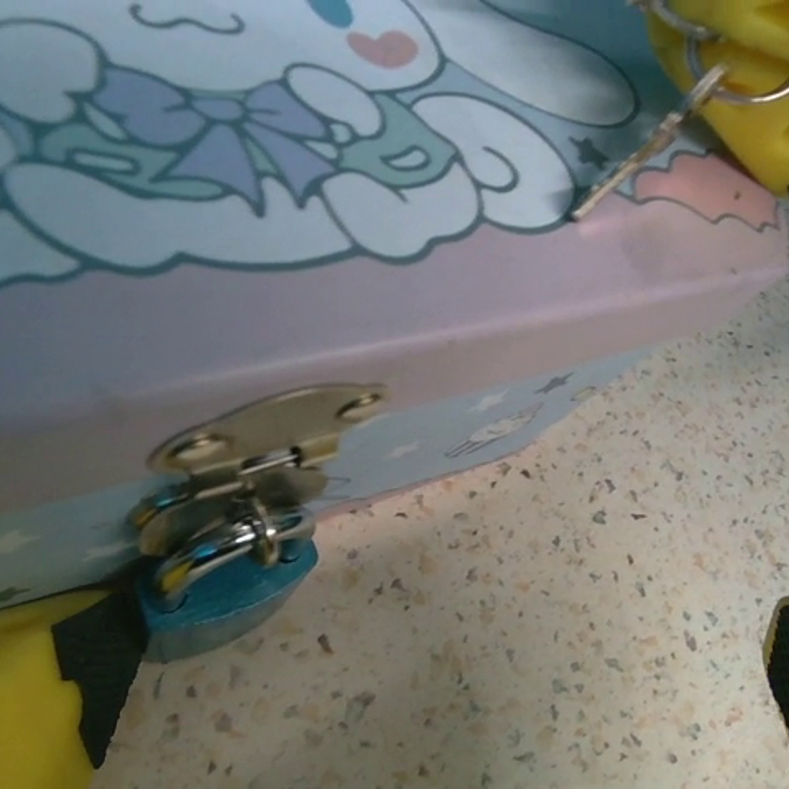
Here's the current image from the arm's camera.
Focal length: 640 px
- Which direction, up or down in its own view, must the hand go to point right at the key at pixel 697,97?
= up
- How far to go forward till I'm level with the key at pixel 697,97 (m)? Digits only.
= 0.024
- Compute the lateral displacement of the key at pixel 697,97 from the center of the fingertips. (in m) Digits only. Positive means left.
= -0.032
